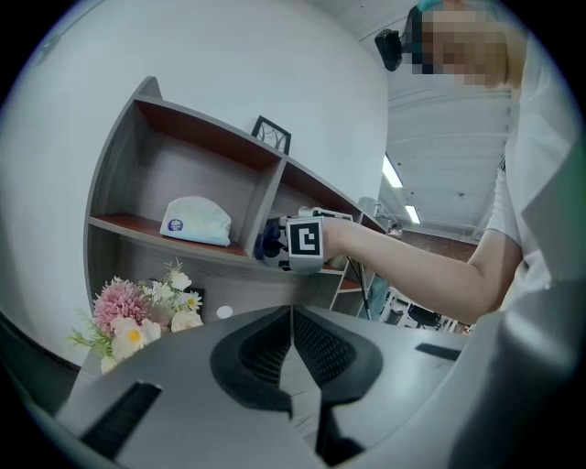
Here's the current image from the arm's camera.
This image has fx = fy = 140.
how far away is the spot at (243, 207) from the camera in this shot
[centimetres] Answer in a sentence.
I'd say 35.5 cm.
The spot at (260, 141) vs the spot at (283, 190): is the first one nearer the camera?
yes
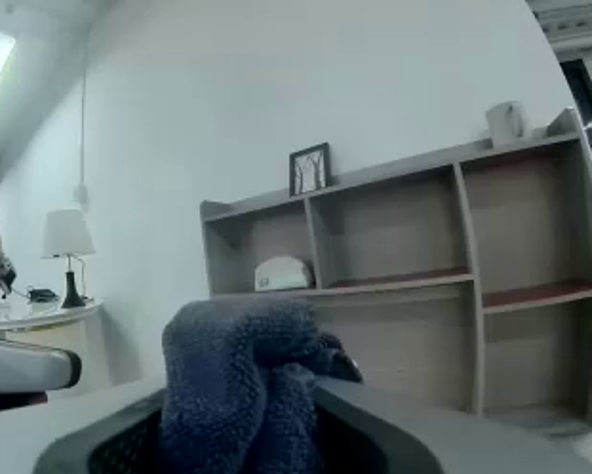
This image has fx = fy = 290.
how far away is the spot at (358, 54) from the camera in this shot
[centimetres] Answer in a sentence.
I'd say 71.9 cm.
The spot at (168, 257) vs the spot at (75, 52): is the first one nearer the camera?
yes
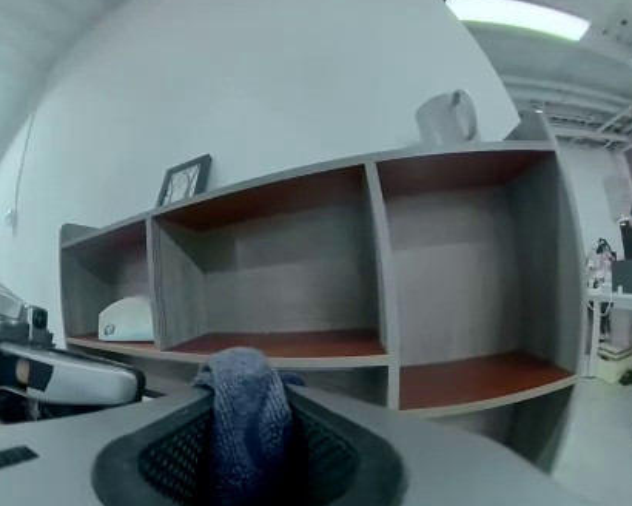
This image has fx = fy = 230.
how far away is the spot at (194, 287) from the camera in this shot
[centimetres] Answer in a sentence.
I'd say 37.6 cm.
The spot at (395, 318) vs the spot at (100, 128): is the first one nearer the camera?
yes
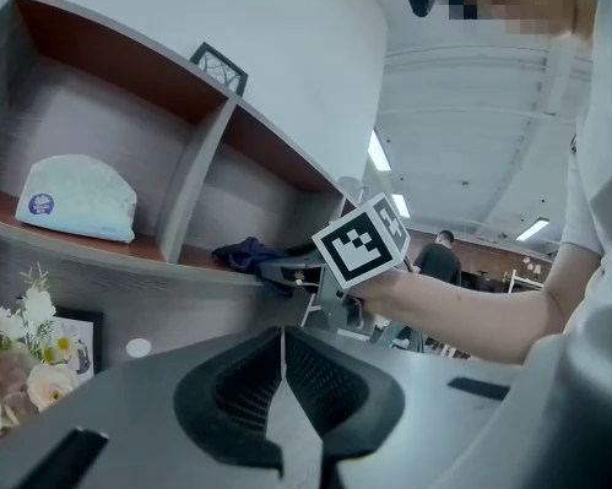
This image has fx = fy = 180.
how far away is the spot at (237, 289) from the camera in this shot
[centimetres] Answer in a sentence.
I'd say 40.8 cm.
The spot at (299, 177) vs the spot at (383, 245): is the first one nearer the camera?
no
